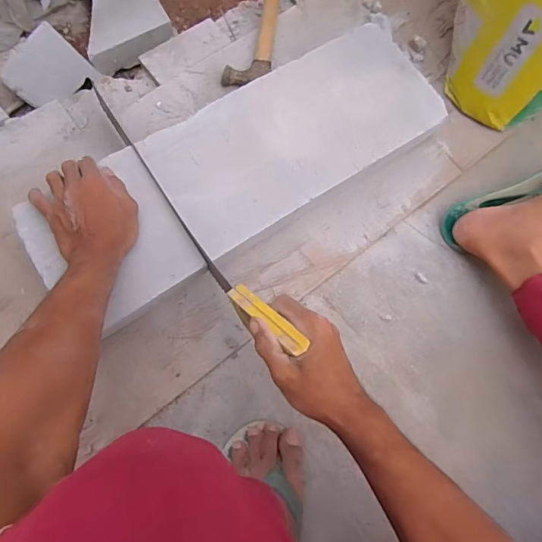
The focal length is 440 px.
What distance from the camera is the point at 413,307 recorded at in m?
0.64

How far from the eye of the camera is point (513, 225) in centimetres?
60.0

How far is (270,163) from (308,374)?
27.6cm

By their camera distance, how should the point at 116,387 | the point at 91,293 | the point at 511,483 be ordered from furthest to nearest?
1. the point at 511,483
2. the point at 116,387
3. the point at 91,293

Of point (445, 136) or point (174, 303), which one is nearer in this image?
point (174, 303)

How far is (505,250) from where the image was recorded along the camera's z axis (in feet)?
1.95

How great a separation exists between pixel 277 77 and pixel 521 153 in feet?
1.33

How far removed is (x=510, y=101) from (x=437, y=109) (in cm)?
12.2

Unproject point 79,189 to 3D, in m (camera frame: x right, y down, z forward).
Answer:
(-0.220, -0.093, 0.479)

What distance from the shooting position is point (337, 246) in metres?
0.64

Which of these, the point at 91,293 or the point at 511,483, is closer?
the point at 91,293

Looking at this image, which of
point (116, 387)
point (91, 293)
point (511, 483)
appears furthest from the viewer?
point (511, 483)

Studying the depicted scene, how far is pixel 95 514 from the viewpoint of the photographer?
19.0cm

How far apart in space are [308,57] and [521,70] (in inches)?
11.46

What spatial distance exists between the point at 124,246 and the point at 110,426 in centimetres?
22.7

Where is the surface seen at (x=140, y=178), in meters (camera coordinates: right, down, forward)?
(-0.168, -0.119, 0.540)

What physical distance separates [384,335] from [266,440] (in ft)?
0.69

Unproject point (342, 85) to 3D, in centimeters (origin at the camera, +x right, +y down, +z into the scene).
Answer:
(10.1, -26.4, 61.3)

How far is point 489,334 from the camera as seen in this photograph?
2.157ft

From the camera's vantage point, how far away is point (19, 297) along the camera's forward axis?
56.1 centimetres

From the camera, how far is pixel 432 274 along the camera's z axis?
65.5cm

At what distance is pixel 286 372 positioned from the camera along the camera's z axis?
1.439 ft
